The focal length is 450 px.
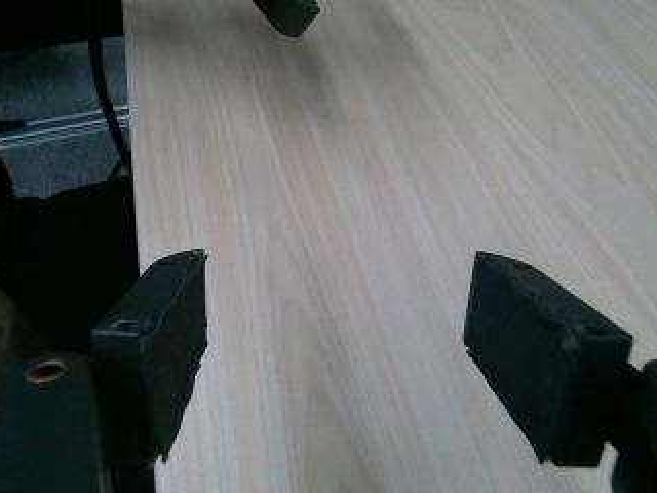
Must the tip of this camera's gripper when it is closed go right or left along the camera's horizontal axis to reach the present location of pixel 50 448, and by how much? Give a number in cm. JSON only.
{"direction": "left", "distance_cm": 3.2}

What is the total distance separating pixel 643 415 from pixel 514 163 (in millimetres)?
213

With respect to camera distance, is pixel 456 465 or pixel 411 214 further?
pixel 411 214

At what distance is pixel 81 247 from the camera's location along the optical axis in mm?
329

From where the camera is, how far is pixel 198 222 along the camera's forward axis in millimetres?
231

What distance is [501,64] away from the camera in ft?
0.984

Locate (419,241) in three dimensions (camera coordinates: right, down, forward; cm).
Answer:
(4.6, -0.3, 23.0)

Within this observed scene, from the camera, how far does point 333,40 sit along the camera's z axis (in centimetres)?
31.2

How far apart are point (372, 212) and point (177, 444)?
0.471ft

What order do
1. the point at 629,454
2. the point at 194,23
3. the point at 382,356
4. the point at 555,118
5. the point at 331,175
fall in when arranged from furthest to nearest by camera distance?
1. the point at 194,23
2. the point at 555,118
3. the point at 331,175
4. the point at 382,356
5. the point at 629,454

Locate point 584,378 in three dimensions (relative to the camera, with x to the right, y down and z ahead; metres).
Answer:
(0.039, 0.020, 0.071)

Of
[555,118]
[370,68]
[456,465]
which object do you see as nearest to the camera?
[456,465]

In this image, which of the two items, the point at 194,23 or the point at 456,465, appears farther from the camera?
the point at 194,23

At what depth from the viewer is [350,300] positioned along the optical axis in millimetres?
212

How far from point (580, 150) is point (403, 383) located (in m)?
0.171

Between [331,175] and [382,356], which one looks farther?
[331,175]

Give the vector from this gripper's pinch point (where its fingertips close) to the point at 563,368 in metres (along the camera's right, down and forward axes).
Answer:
(0.037, 0.011, -0.040)

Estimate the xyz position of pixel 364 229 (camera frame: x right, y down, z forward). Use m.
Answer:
(0.018, -0.009, 0.232)

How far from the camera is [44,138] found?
112.4 cm

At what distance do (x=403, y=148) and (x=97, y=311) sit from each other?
0.798 feet

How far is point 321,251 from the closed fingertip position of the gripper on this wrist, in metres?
0.112

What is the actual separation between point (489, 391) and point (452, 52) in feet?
0.733

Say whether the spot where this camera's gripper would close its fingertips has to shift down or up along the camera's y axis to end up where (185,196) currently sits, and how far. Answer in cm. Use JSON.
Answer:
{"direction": "up", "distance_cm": 3.6}

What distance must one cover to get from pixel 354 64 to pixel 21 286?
283mm

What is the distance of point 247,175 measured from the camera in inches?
9.79

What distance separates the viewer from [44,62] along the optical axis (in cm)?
128.0

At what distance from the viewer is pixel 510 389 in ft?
0.284
